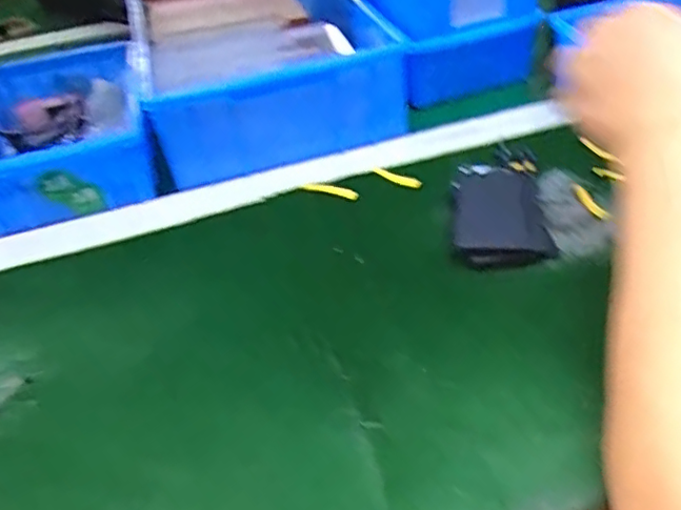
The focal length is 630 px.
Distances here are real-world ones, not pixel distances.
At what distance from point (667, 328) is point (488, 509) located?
0.11 m

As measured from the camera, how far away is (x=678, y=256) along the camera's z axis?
10.77 inches

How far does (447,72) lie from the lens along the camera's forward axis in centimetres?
55.4

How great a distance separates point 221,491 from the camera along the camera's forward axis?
0.31 metres

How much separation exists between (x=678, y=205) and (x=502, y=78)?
1.103ft

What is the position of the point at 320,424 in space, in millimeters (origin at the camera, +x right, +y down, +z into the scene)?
(-10, 87, 324)

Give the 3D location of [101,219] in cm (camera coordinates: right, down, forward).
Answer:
(-18.3, -2.7, 49.5)

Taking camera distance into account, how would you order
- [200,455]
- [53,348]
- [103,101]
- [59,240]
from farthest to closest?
[103,101]
[59,240]
[53,348]
[200,455]

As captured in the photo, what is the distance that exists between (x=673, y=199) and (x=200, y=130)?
330 millimetres

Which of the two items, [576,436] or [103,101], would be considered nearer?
[576,436]

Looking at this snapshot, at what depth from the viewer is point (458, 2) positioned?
1.754ft

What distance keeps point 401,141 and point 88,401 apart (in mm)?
311

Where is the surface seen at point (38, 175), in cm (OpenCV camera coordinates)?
(-21.5, -5.7, 46.1)

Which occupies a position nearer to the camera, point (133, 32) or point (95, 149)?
point (95, 149)

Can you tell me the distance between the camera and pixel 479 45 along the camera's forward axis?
55.1 cm

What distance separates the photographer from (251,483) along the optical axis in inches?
12.14

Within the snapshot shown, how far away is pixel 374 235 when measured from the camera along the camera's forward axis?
1.432ft

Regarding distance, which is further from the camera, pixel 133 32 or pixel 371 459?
pixel 133 32

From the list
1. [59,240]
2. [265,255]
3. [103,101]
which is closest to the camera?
[265,255]

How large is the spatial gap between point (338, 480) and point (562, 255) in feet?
0.69

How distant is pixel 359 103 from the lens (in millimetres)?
512

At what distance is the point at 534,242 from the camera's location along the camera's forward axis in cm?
38.1

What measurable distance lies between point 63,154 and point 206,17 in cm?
29.8
